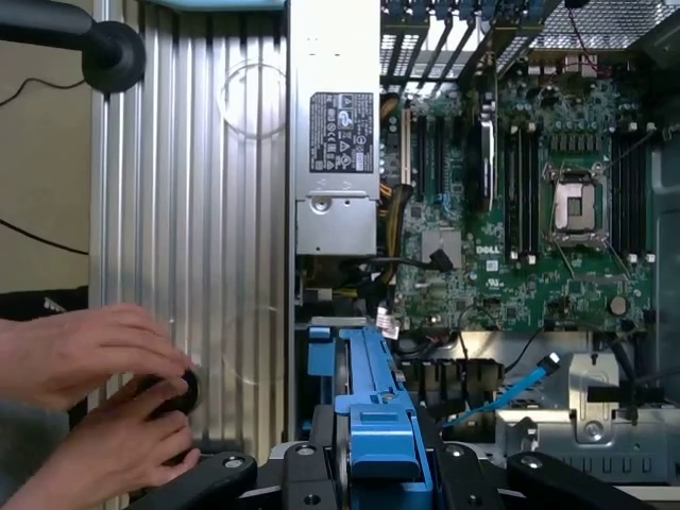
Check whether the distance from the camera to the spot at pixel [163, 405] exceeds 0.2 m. Yes.
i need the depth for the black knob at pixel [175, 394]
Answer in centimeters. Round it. 43 cm.
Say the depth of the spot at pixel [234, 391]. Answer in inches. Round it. 20 in.
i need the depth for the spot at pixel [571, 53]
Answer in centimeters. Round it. 45 cm.
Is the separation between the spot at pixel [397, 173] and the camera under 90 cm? Yes.
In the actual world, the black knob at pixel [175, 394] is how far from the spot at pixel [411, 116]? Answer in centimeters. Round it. 40 cm.
